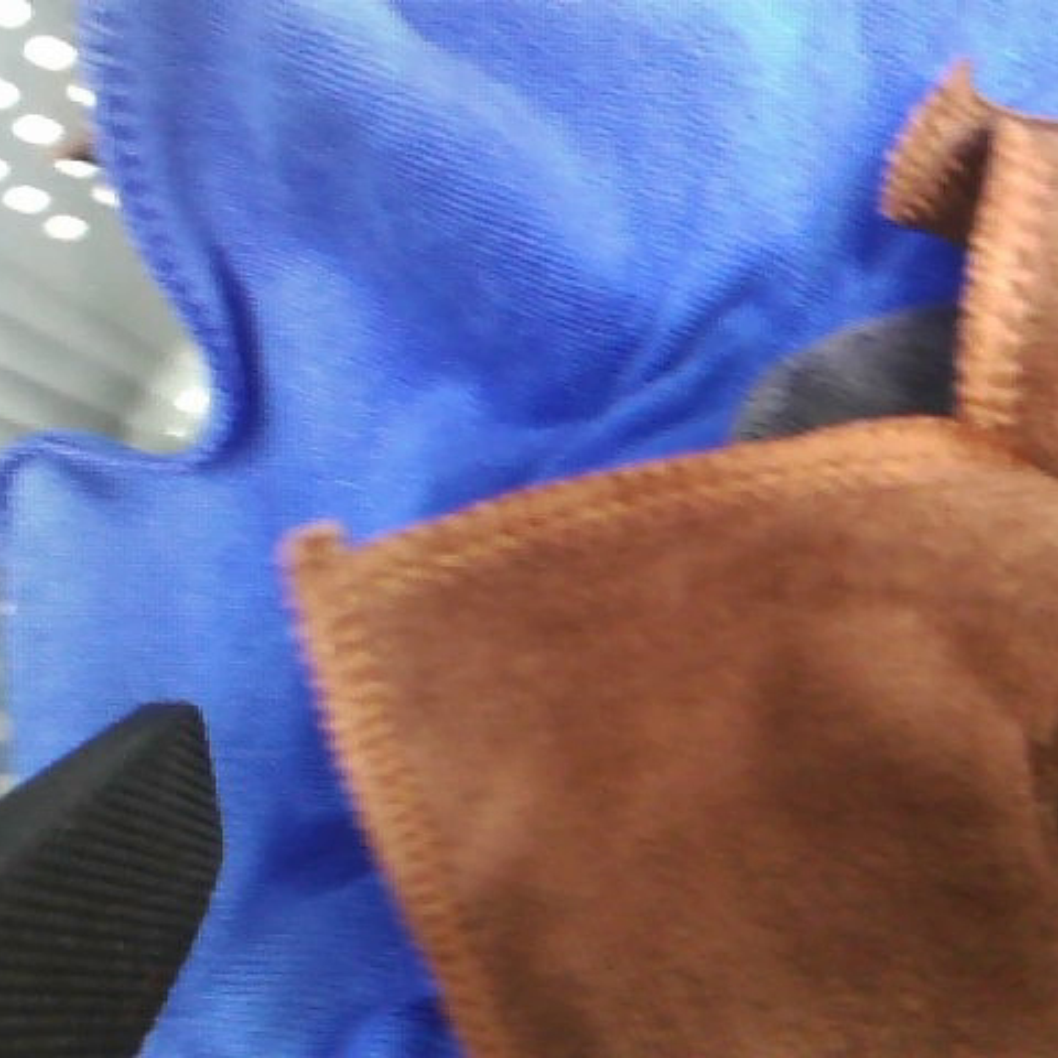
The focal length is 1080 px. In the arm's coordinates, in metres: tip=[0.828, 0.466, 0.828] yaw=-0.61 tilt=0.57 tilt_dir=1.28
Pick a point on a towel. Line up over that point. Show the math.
Towel: pixel (812, 730)
Where the gripper would land: (630, 766)
Error right in the image ≈ 0.020 m
Error up in the image ≈ 0.004 m
Image right, in the arm's axes = (cos(yaw), sin(yaw)) = (cos(-0.61), sin(-0.61)) = (0.820, -0.573)
Image up, in the arm's axes = (-sin(yaw), cos(yaw)) = (0.573, 0.820)
Move = error right * image right + error up * image up = 0.020 * (0.820, -0.573) + 0.004 * (0.573, 0.820) = (0.019, -0.008) m
New position = tip + move = (0.828, 0.466) + (0.019, -0.008) = (0.847, 0.458) m
Length of the move = sqrt(0.019^2 + (-0.008)^2) = 0.021 m
Already lined up (within 0.02 m)? 0.021 >= 0.02, so no
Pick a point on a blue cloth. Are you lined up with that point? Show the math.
Blue cloth: pixel (549, 245)
Where the gripper would land: (630, 766)
Error right in the image ≈ -0.019 m
Error up in the image ≈ 0.076 m
Image right, in the arm's axes = (cos(yaw), sin(yaw)) = (cos(-0.61), sin(-0.61)) = (0.820, -0.573)
Image up, in the arm's axes = (-sin(yaw), cos(yaw)) = (0.573, 0.820)
Move = error right * image right + error up * image up = -0.019 * (0.820, -0.573) + 0.076 * (0.573, 0.820) = (0.028, 0.073) m
New position = tip + move = (0.828, 0.466) + (0.028, 0.073) = (0.856, 0.539) m
Length of the move = sqrt(0.028^2 + 0.073^2) = 0.078 m
Lined up (within 0.02 m)? 0.078 >= 0.02, so no
